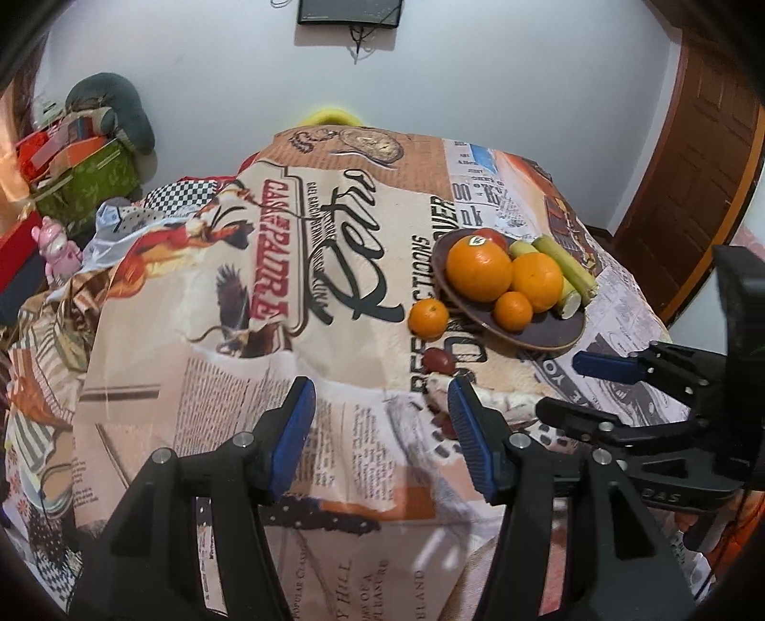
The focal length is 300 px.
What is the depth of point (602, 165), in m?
1.37
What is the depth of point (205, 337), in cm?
21.6
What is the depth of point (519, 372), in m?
0.24
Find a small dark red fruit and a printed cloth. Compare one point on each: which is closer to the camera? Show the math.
Small dark red fruit: at (439, 360), depth: about 22.5 cm
Printed cloth: at (287, 267), depth: about 28.1 cm
Comparison: 22.5 < 28.1
Closer to the camera: small dark red fruit
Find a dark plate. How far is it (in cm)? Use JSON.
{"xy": [549, 332], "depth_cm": 27.0}
